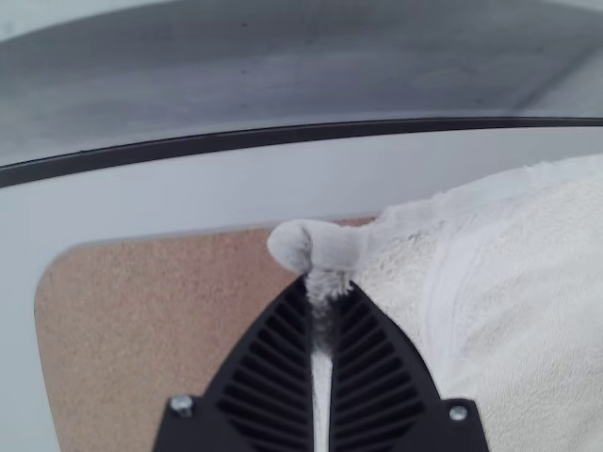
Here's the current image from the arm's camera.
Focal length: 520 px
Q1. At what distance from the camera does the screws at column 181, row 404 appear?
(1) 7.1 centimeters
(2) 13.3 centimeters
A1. (1)

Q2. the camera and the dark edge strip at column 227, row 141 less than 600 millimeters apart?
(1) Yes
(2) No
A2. (1)

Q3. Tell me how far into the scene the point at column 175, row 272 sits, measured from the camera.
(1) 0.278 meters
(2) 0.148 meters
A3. (1)

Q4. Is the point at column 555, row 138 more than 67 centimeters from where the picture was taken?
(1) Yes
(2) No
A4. (2)

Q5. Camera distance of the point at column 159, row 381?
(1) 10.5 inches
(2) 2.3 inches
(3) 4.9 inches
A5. (1)

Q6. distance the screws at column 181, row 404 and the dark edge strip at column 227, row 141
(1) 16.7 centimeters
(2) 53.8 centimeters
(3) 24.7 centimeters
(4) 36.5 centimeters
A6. (3)

